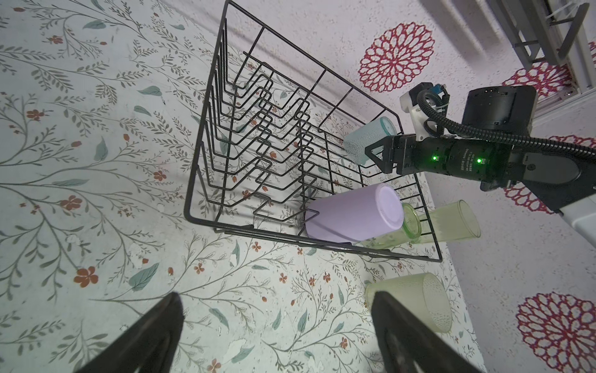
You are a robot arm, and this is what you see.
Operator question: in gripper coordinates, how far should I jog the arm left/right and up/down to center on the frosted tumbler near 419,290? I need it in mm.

It's 215 mm to the right and 191 mm down.

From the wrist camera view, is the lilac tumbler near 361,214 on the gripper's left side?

no

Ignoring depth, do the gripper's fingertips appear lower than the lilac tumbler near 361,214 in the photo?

Yes.

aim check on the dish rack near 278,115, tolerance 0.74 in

yes

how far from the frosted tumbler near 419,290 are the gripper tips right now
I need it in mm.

Something like 326 mm.

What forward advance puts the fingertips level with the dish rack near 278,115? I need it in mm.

419 mm ahead.

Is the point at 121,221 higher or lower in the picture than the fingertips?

The point at 121,221 is higher in the picture.

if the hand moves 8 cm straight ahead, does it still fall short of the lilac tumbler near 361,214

yes

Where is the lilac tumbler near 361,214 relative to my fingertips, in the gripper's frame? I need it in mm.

The hand-frame displacement from the fingertips to the lilac tumbler near 361,214 is 111 mm to the right, 70 mm down and 170 mm forward.

